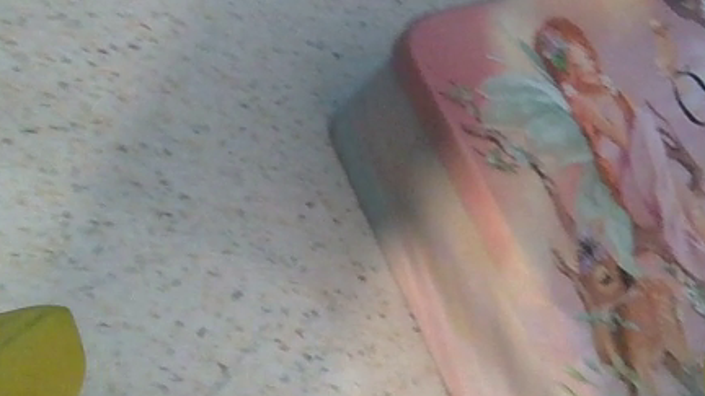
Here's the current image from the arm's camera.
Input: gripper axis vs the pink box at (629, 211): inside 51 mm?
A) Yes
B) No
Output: B
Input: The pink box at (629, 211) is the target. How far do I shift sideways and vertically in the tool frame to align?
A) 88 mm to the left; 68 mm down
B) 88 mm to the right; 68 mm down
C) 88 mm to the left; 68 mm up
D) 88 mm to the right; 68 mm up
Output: B
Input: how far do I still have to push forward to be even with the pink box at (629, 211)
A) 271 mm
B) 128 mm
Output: B
